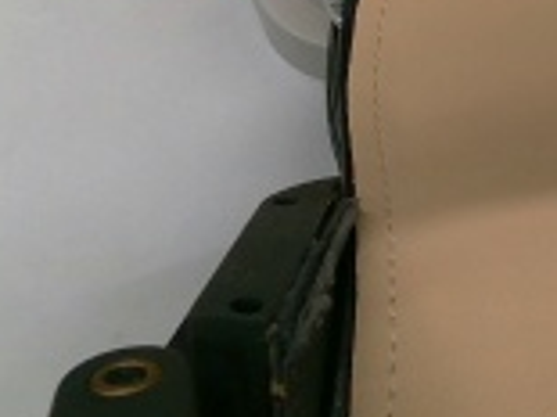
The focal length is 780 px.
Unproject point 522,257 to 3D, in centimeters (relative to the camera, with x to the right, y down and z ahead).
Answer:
(2.9, 0.6, 8.9)

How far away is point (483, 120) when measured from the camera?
100 mm

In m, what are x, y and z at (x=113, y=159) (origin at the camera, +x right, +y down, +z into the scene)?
(-0.032, -0.010, 0.170)

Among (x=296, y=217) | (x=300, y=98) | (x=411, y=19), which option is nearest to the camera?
(x=296, y=217)

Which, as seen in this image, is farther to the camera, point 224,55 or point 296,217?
point 224,55

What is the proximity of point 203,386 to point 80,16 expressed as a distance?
13.3cm

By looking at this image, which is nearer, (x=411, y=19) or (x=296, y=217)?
(x=296, y=217)

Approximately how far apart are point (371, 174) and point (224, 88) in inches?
3.18

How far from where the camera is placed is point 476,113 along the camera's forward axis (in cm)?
10.1

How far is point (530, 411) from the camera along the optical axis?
78 mm

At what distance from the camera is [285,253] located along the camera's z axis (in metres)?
0.08

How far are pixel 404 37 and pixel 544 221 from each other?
0.04m

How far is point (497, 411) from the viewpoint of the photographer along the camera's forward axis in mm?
79

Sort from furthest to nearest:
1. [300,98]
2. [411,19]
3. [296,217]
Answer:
1. [300,98]
2. [411,19]
3. [296,217]

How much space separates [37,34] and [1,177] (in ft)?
0.12

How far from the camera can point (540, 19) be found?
0.364 ft

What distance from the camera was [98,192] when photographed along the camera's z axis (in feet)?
0.55

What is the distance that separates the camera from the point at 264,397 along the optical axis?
0.07 meters

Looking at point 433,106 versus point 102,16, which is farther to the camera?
point 102,16

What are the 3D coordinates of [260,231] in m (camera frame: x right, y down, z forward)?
(-0.002, 0.003, 0.090)

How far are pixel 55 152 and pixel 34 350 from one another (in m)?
0.04

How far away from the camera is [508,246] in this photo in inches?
3.55
